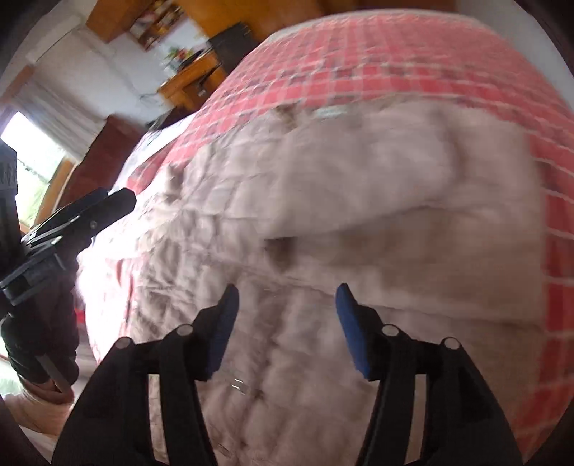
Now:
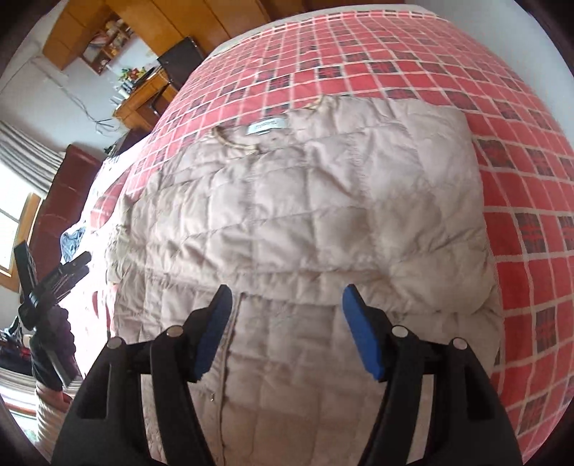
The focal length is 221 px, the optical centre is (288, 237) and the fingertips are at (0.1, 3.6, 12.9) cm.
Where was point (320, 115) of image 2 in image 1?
[392, 111]
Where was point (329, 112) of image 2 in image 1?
[401, 109]
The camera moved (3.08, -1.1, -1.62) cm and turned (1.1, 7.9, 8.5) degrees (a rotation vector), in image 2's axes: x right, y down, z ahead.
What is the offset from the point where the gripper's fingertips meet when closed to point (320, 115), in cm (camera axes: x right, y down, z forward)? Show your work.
Match in image 1: (392, 111)
Lens distortion: too large to triangulate
Depth ≈ 24.4 cm
Right of the camera ≈ 4.0 cm
Down from the camera ≈ -15.2 cm
Offset = (right, down, depth) − fingertips = (4.0, -15.2, 24.4) − (0.1, 3.6, 12.9) = (3.9, -18.8, 11.5) cm
Would closing now pinch that exact spot? no
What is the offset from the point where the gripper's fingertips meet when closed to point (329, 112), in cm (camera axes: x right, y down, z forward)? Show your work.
Match in image 1: (401, 109)
Lens distortion: too large to triangulate
Depth ≈ 24.1 cm
Right of the camera ≈ 5.1 cm
Down from the camera ≈ -15.6 cm
Offset = (right, down, depth) − fingertips = (5.1, -15.6, 24.1) − (0.1, 3.6, 12.9) = (5.0, -19.2, 11.2) cm
Would closing now pinch that exact spot? no
